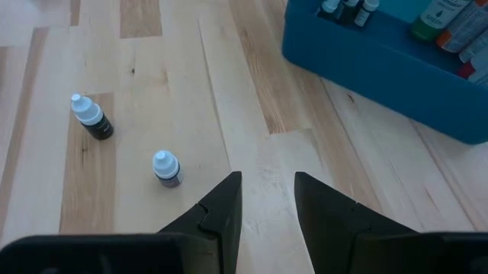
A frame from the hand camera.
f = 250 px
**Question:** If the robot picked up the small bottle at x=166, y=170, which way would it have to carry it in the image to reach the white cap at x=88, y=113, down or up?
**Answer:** up

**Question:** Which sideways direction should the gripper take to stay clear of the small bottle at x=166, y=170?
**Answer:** right

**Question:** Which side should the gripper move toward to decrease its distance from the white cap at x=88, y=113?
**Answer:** left

